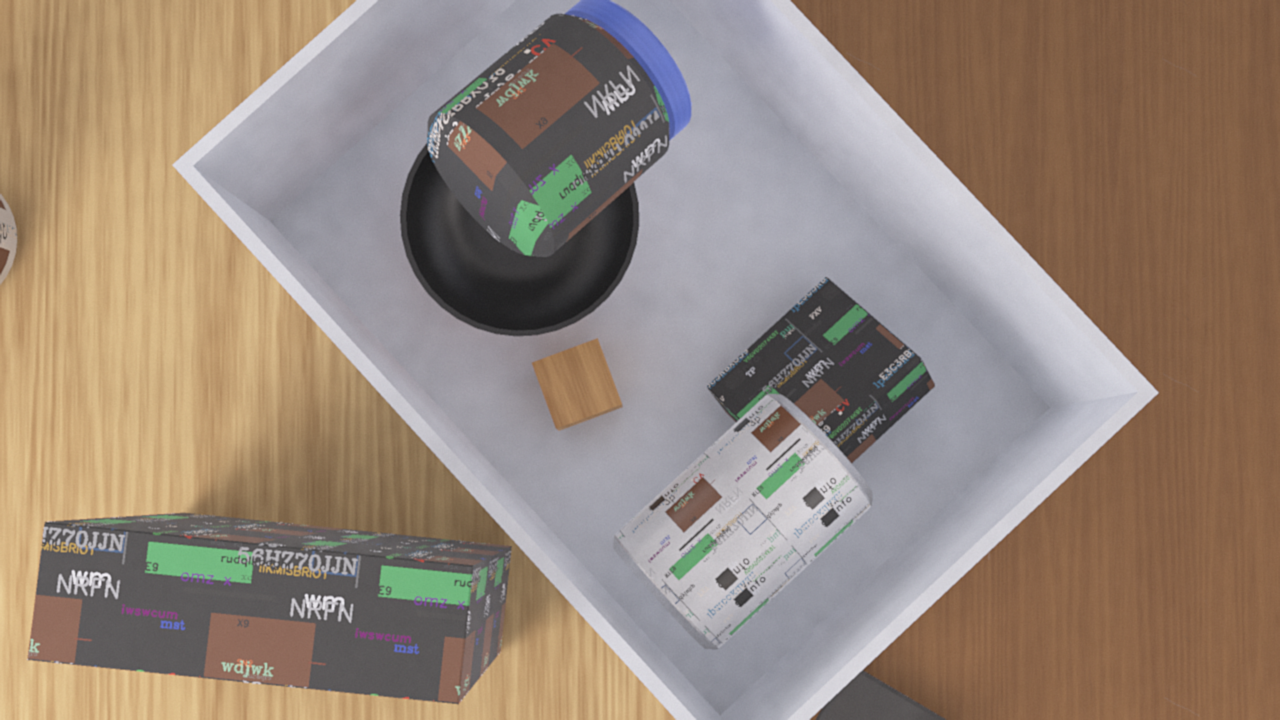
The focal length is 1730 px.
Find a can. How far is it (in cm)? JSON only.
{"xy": [743, 520], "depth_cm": 80.3}
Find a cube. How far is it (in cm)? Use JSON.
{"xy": [577, 384], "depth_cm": 91.2}
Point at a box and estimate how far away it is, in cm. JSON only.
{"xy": [271, 604], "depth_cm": 72.1}
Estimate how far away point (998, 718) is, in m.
0.943
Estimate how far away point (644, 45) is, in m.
0.777
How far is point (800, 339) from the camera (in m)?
0.916
